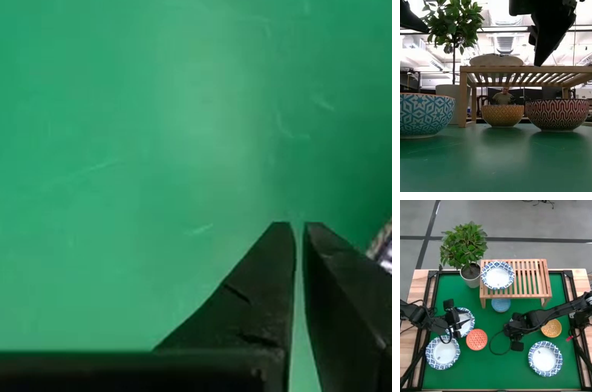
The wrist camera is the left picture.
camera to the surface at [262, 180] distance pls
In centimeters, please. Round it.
approximately 22cm
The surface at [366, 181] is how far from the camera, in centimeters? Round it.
approximately 21cm
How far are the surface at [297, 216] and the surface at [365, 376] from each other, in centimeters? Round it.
approximately 16cm
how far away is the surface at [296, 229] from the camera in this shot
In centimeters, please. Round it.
approximately 22cm
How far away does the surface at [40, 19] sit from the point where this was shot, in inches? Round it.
approximately 9in
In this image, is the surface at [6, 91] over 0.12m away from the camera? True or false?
true
